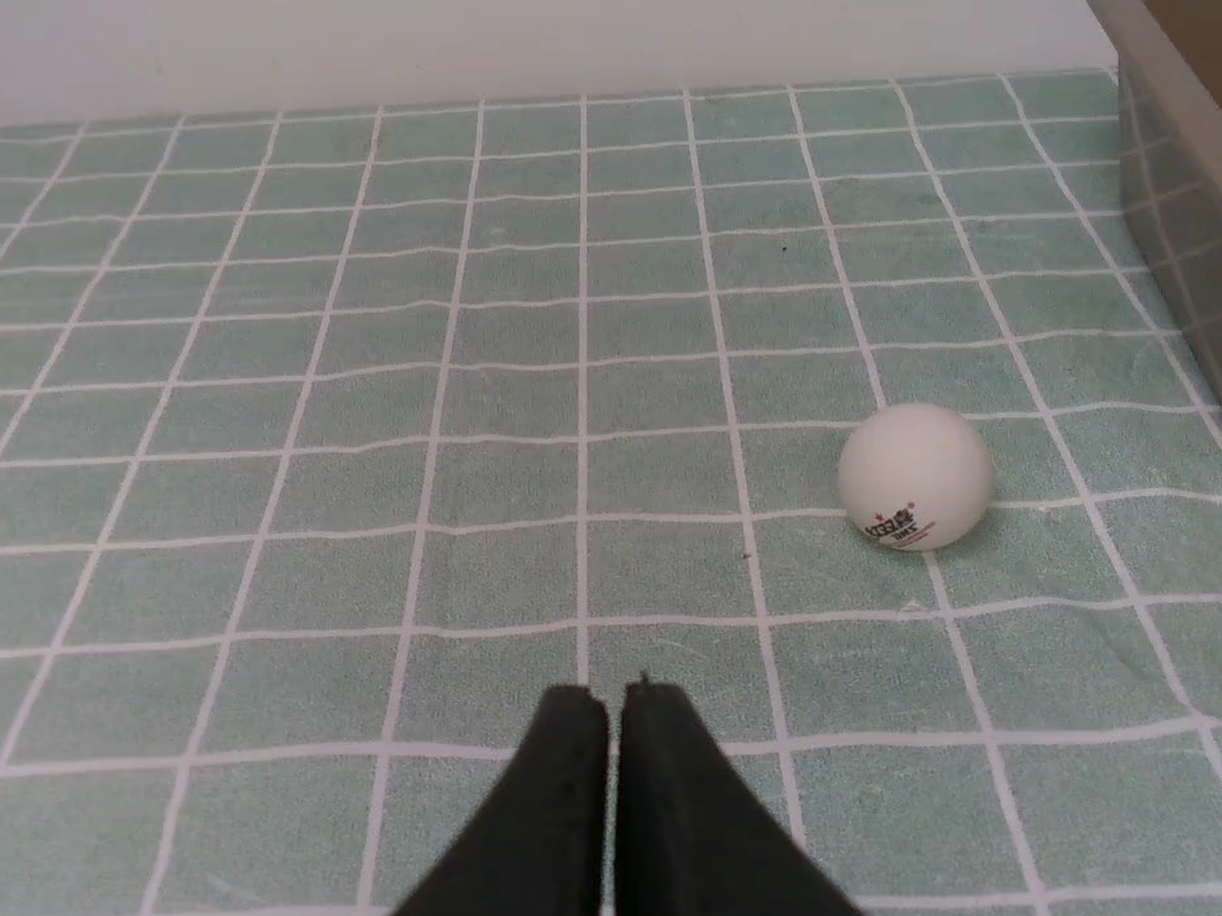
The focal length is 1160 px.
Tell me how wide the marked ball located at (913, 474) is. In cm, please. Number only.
4.0
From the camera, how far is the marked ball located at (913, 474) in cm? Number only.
30.1
